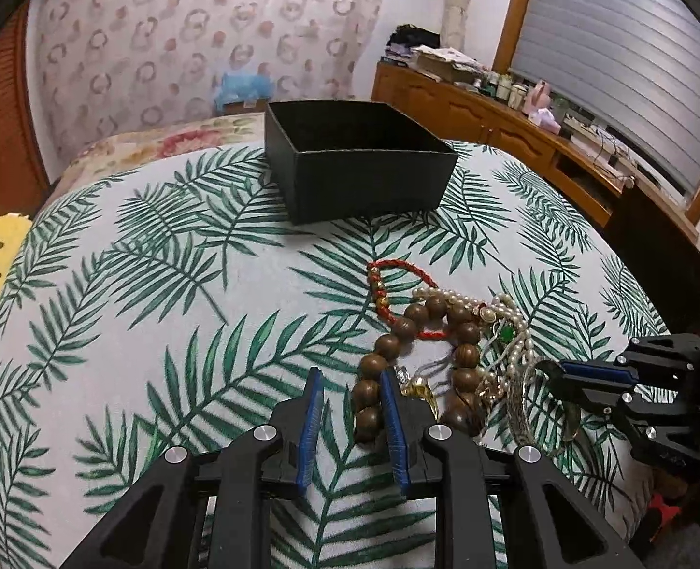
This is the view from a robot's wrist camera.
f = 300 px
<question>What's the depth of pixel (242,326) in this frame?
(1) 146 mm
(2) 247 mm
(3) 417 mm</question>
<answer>(1)</answer>
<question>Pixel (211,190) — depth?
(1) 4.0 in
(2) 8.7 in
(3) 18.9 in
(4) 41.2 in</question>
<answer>(2)</answer>
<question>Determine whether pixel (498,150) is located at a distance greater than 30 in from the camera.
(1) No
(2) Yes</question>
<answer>(1)</answer>
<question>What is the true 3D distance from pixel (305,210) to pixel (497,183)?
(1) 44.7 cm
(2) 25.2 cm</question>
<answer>(2)</answer>
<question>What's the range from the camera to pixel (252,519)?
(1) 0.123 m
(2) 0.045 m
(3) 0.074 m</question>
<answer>(2)</answer>
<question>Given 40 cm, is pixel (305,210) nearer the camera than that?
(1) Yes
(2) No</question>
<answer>(1)</answer>
